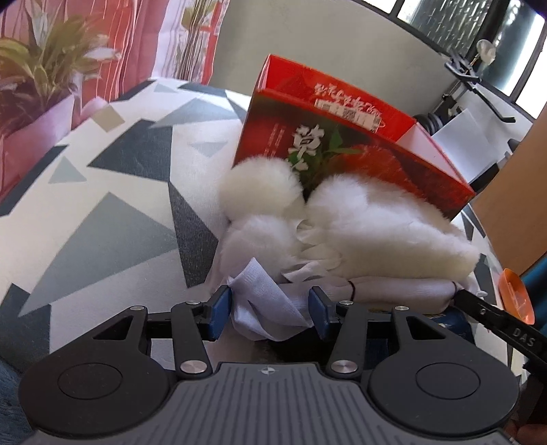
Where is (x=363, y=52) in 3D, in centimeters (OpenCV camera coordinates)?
(61.4, -116.9, 128.4)

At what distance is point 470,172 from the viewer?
104.2cm

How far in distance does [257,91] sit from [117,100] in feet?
1.114

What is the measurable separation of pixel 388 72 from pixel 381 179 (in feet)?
5.436

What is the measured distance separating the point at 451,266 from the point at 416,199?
90 mm

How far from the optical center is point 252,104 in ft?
0.700

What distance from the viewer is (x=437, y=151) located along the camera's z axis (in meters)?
0.347

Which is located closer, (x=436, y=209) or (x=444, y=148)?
(x=436, y=209)

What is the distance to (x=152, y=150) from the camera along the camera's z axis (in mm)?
305

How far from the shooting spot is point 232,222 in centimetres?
19.9

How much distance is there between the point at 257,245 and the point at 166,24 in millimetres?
555

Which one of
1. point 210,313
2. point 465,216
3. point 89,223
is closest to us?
point 210,313

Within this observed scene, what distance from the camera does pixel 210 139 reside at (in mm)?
360

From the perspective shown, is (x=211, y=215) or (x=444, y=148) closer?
(x=211, y=215)

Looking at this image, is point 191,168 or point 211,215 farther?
point 191,168

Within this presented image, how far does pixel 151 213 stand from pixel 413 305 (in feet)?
0.845

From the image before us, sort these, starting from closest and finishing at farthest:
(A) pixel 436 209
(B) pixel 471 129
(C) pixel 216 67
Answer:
(A) pixel 436 209, (B) pixel 471 129, (C) pixel 216 67

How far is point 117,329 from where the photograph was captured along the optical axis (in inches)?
3.13

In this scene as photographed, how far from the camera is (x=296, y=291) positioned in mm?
165

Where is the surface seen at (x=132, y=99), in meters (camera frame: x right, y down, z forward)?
(-0.256, -0.248, 0.383)

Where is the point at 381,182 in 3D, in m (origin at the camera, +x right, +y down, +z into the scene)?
(0.116, -0.051, 0.244)

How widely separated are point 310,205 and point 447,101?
1587mm

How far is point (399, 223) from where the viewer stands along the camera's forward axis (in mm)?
184
